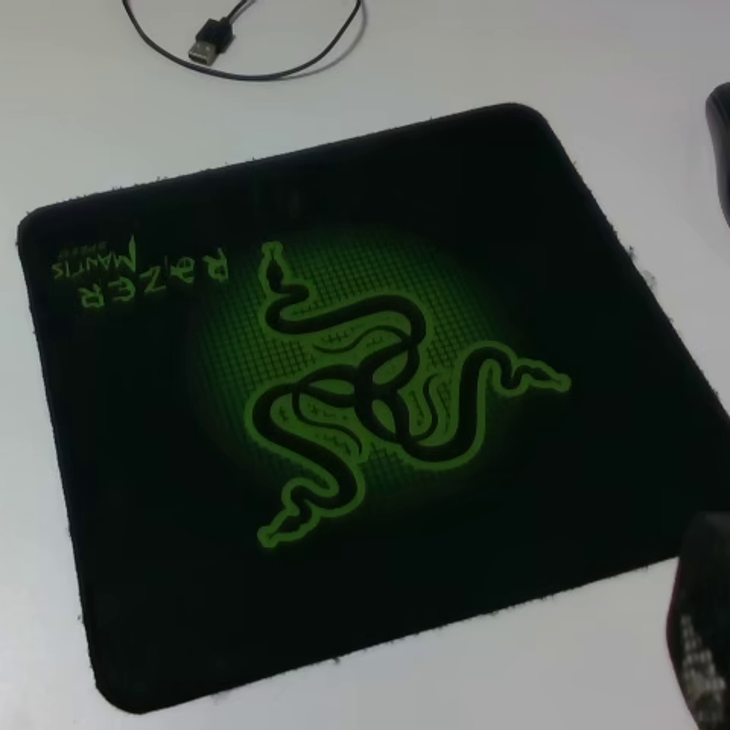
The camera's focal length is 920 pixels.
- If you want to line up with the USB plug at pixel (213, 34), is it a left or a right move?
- left
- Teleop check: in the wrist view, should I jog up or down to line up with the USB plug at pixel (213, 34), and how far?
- 4.6 cm up
